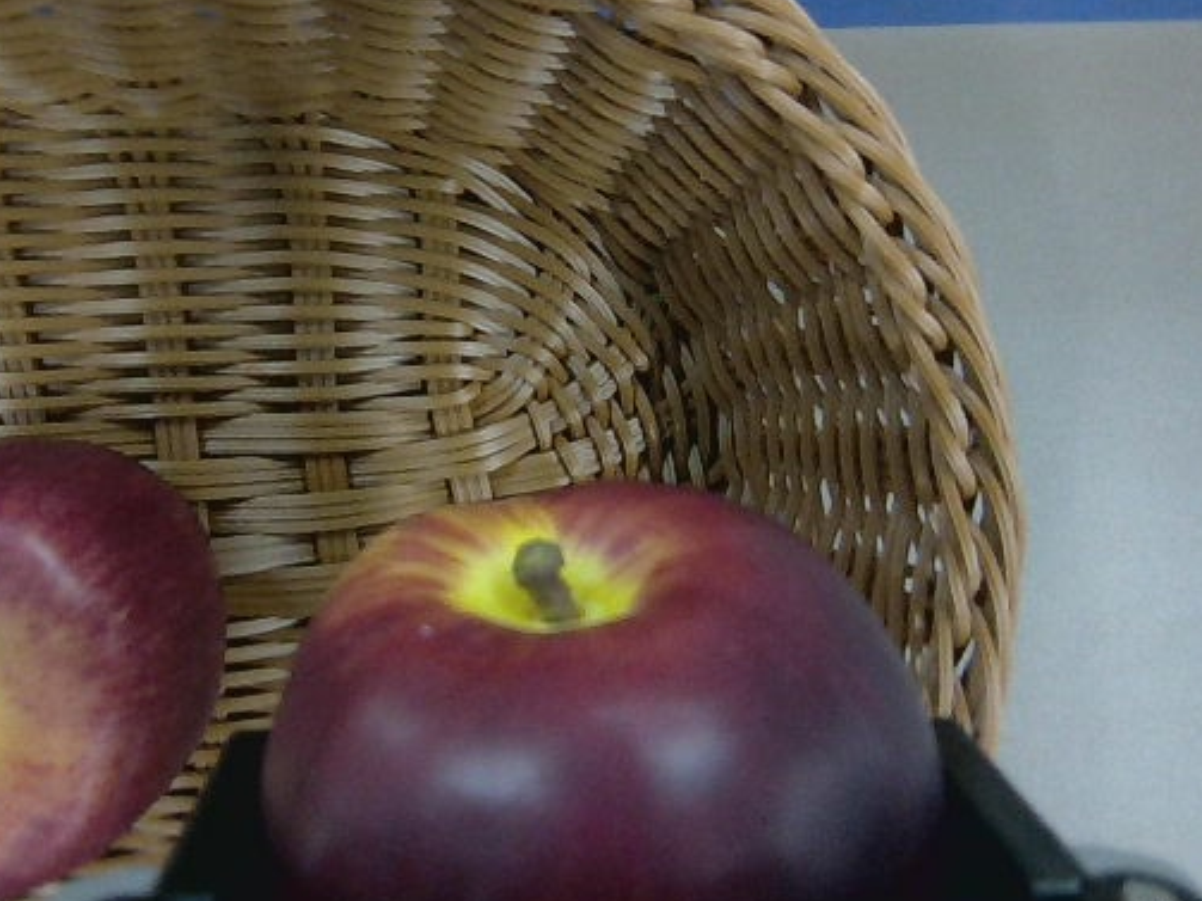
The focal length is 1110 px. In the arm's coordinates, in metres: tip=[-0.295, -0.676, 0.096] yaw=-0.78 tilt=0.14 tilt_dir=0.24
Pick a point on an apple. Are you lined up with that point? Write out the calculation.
Apple: pixel (589, 708)
Where the gripper would land: (588, 760)
Offset right in the image ≈ -0.006 m
Offset up in the image ≈ 0.021 m
Image right, in the arm's axes = (cos(yaw), sin(yaw)) = (cos(-0.78), sin(-0.78)) = (0.711, -0.703)
Image up, in the arm's axes = (-sin(yaw), cos(yaw)) = (0.703, 0.711)
Move = offset right * image right + offset up * image up = -0.006 * (0.711, -0.703) + 0.021 * (0.703, 0.711) = (0.010, 0.019) m
Goal = tip + move = (-0.295, -0.676) + (0.010, 0.019) = (-0.285, -0.657) m
Length of the move = sqrt(0.010^2 + 0.019^2) = 0.021 m
Lined up (within 0.02 m)? 0.021 >= 0.02, so no
